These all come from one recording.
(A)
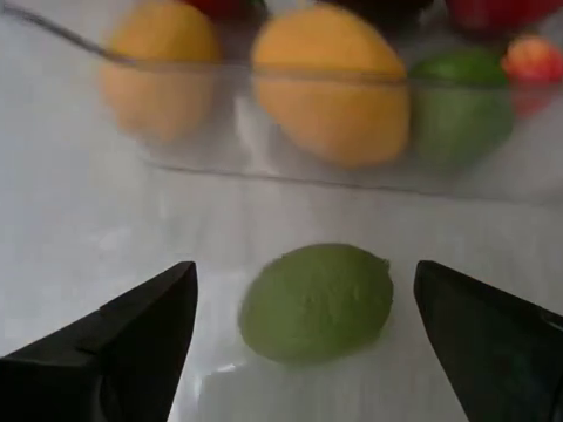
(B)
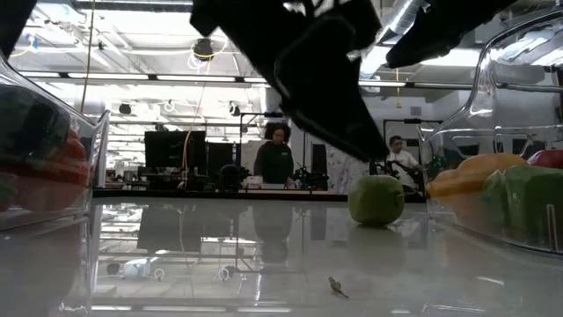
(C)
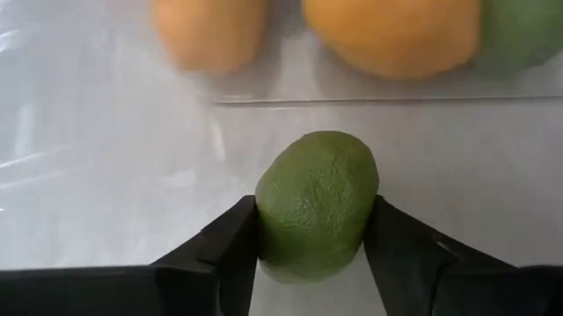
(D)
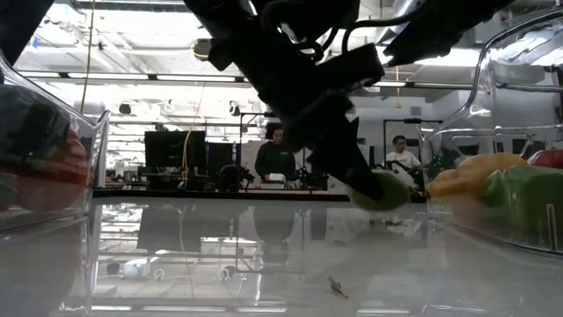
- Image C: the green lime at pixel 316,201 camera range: 3.4 in
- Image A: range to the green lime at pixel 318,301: 5.2 in
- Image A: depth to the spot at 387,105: 5.9 in
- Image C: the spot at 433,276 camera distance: 2.4 in
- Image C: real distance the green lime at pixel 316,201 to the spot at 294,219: 0.3 in
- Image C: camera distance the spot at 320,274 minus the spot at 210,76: -3.3 in
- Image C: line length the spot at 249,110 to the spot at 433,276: 4.9 in
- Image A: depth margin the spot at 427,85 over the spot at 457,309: 2.9 in
